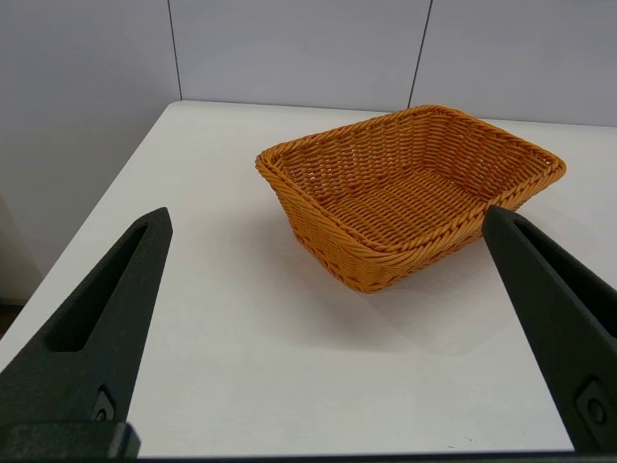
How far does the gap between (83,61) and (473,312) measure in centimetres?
66.6

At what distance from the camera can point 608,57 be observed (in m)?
0.639

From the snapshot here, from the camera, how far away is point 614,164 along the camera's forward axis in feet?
2.035

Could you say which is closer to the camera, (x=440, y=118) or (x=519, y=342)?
(x=519, y=342)

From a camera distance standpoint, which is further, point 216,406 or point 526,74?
point 526,74

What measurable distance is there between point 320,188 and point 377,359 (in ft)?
0.707

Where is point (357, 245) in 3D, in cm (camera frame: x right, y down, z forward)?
(3.8, 1.1, 32.5)

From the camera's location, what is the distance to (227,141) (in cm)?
57.8

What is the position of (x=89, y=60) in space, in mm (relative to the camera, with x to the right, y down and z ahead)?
(-345, -268, 646)

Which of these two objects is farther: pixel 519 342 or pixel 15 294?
pixel 15 294

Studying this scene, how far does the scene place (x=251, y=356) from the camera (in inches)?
12.71

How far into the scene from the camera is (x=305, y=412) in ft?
0.954

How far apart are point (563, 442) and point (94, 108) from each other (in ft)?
2.529

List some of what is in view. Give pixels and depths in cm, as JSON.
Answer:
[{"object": "basket", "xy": [410, 193], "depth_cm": 51.7}]

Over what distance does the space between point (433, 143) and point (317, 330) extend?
32.7 centimetres

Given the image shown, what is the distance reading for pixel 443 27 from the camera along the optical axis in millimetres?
612

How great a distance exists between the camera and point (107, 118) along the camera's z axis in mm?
711

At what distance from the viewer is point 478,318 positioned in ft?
1.222
